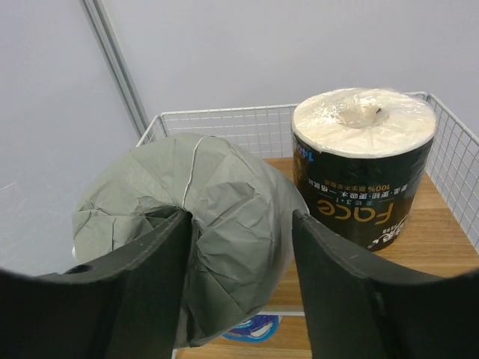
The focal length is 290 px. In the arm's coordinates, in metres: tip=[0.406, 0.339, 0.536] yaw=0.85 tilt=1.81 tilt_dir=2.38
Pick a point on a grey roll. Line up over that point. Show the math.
Grey roll: at (225, 191)
Spot straight below the gripper: (240, 214)
Offset right in the picture ~ -0.003 m
Offset up in the picture ~ -0.005 m, ignoring height (the point only appears above the landing spot because of the viewpoint)
Picture right, in the arm's axes = (cos(yaw), sin(yaw)) = (cos(0.85), sin(0.85)) = (0.660, 0.751)
Picture up, in the arm's axes = (-sin(yaw), cos(yaw)) = (-0.751, 0.660)
Move = offset right * picture right + offset up * picture up = -0.003 * (0.660, 0.751) + (-0.005) * (-0.751, 0.660) = (0.002, -0.006) m
Goal = tip + move = (0.406, 0.339) + (0.002, -0.006) = (0.408, 0.333) m
Distance to move = sqrt(0.002**2 + (-0.006)**2) = 0.006 m
Lined up to begin with (within 0.02 m)? 0.006 < 0.02, so yes
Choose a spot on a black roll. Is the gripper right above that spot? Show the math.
Black roll: at (363, 175)
Spot straight below the gripper: (240, 214)
Offset right in the picture ~ 0.079 m
Offset up in the picture ~ 0.048 m
Picture right, in the arm's axes = (cos(yaw), sin(yaw)) = (cos(0.85), sin(0.85)) = (0.660, 0.751)
Picture up, in the arm's axes = (-sin(yaw), cos(yaw)) = (-0.751, 0.660)
Move = offset right * picture right + offset up * picture up = 0.079 * (0.660, 0.751) + 0.048 * (-0.751, 0.660) = (0.016, 0.091) m
Goal = tip + move = (0.406, 0.339) + (0.016, 0.091) = (0.422, 0.430) m
Distance to move = sqrt(0.016**2 + 0.091**2) = 0.092 m
Lined up (within 0.02 m)? 0.092 >= 0.02, so no
